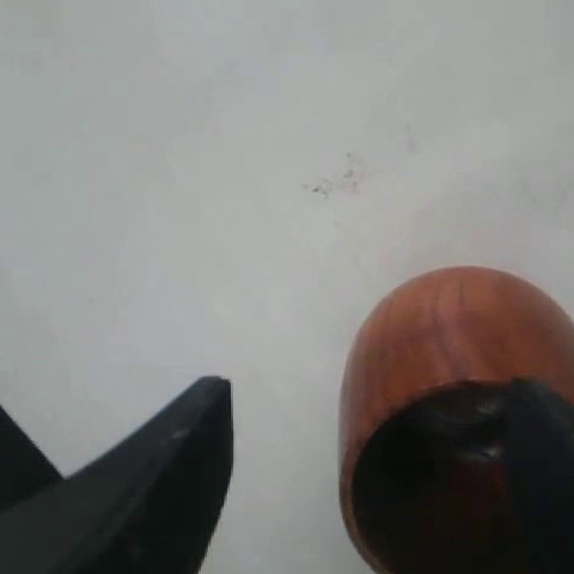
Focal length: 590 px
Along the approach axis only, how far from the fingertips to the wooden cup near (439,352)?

About 1.7 centimeters, forward only.

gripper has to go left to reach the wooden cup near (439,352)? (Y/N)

N

